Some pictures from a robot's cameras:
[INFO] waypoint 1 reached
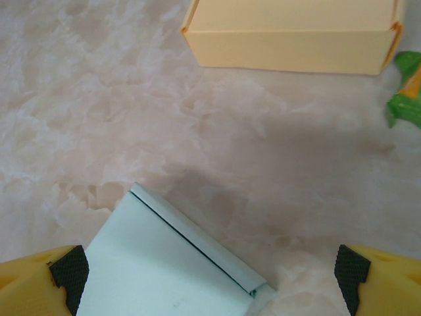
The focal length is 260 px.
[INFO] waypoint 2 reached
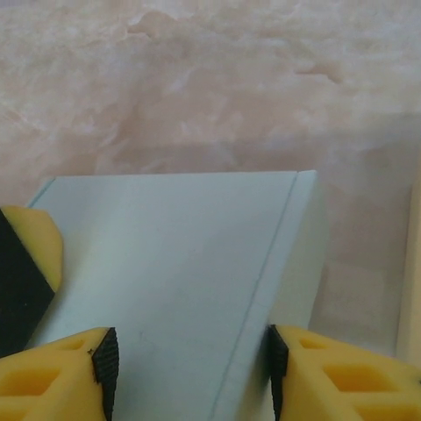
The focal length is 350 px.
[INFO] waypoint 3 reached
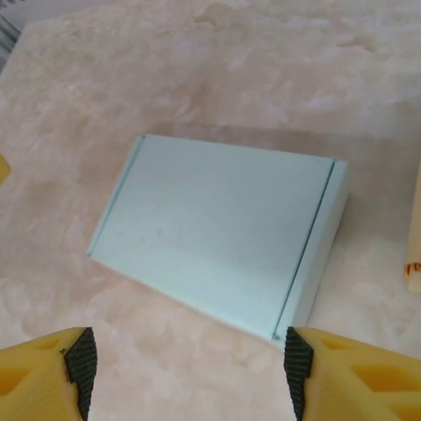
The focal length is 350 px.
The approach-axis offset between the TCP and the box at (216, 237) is 10.9 centimetres.
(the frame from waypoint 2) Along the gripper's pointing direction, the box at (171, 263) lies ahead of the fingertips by 2.6 centimetres.
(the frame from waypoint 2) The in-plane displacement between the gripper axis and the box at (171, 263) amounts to 0.6 centimetres left and 0.8 centimetres up.
